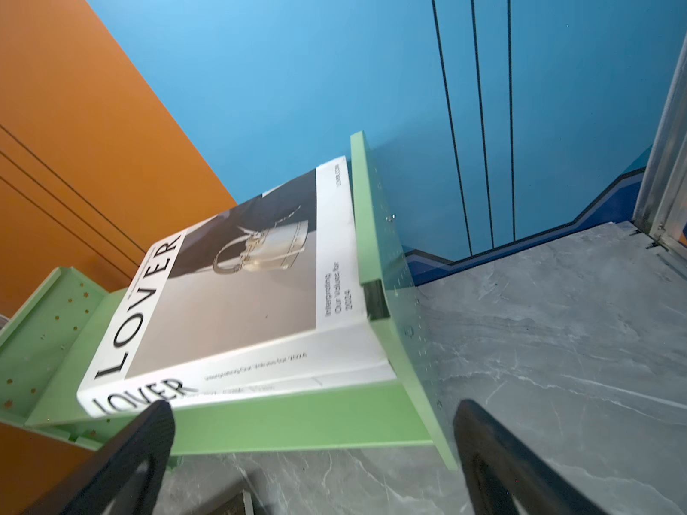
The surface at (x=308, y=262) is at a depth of 20.9 cm.
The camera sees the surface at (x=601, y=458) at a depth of 36.1 cm.
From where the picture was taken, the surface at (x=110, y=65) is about 30.0 cm away.
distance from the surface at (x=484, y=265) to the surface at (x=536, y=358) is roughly 16.8 cm
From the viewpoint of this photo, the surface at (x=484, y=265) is 56.1 cm away.
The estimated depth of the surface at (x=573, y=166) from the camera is 46.6 cm.
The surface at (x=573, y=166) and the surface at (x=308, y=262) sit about 46.2 cm from each other.
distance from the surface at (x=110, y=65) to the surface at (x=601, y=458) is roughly 69.3 cm
